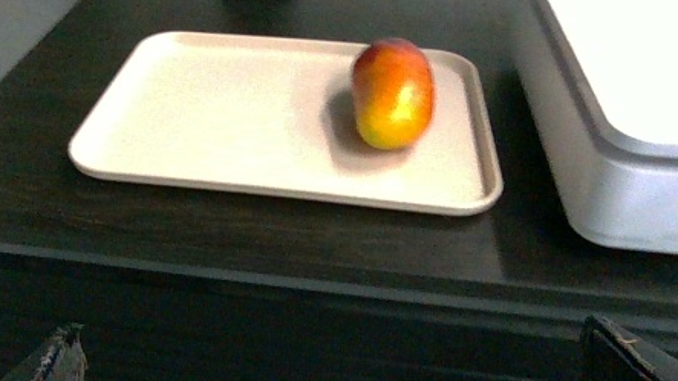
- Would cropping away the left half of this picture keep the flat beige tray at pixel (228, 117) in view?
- No
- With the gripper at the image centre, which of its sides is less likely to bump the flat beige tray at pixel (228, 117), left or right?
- Right
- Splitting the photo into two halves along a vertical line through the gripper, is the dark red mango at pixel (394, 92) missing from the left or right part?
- Left
